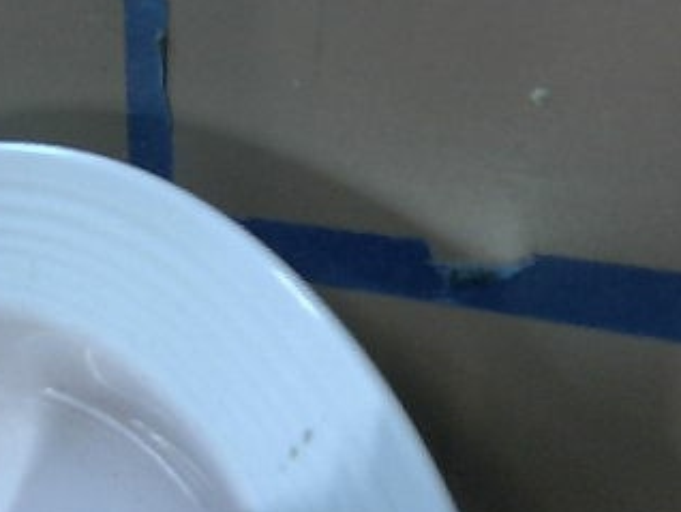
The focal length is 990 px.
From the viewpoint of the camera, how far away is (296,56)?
158 millimetres

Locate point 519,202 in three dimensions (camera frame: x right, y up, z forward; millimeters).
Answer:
(26, 8, 146)

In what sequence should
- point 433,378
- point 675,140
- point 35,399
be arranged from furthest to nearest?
point 35,399
point 433,378
point 675,140

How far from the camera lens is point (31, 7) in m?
0.183

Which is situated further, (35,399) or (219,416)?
(35,399)

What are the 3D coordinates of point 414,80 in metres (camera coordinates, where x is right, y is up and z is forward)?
(0.011, 0.027, 0.149)

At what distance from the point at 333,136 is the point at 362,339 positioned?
1.33 inches

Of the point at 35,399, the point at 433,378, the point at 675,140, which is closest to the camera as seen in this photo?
the point at 675,140

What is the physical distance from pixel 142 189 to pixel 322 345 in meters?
0.039

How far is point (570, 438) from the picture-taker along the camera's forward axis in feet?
0.492

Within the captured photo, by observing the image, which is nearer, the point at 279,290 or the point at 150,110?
the point at 279,290

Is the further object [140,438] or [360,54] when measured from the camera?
[140,438]

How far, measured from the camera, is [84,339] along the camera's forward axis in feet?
0.529

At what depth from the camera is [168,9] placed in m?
0.168

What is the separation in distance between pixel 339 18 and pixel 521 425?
0.225 feet

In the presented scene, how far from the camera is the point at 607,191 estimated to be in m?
0.139

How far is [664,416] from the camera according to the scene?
0.142 meters

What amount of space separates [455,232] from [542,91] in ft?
0.082

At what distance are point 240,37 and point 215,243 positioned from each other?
0.037 m

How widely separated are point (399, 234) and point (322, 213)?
0.046ft

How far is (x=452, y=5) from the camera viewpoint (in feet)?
0.473

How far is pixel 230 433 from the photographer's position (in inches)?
5.77

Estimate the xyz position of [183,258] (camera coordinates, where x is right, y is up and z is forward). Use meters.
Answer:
(-0.024, 0.000, 0.151)
